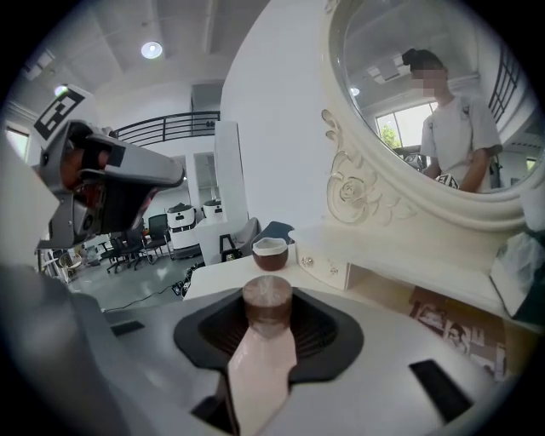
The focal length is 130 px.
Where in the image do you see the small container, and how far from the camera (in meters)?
(268, 307), 0.076 meters

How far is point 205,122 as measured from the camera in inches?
101.32

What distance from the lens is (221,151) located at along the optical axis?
120.5 centimetres

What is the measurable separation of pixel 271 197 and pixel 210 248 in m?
0.95

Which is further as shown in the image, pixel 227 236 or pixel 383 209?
pixel 227 236

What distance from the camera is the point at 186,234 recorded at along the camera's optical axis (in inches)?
81.75

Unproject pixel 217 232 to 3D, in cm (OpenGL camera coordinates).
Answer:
(-59.0, -12.2, -130.1)

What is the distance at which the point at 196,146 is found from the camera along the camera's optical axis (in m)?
2.48

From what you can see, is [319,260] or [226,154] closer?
[319,260]

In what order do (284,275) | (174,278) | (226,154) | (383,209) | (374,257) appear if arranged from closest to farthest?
(374,257) → (383,209) → (284,275) → (226,154) → (174,278)

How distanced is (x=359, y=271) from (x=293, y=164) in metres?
0.43

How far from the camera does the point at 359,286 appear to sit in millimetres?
208

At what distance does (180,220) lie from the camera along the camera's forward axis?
2013 millimetres

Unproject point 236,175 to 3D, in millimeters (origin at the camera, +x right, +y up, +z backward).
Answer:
(-392, 488, -1301)

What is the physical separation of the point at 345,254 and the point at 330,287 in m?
0.09

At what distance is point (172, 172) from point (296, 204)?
1.564 ft

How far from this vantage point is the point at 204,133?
2.61 metres

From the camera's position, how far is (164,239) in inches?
78.69
